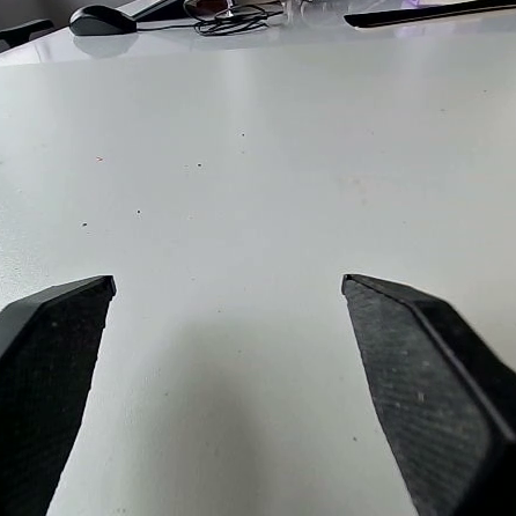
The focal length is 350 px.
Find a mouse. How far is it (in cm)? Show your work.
Location: (95, 19)
Opposite edges: (71, 20), (133, 20)
Span in the image = 133 - 71 = 62 px
True span ~ 10.0 cm
Depth = focal length * true span / span in the image = 350 * 10.0 / 62 = 56.5 cm
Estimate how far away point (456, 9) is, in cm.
44.2
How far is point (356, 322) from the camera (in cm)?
9.1
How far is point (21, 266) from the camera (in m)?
0.149
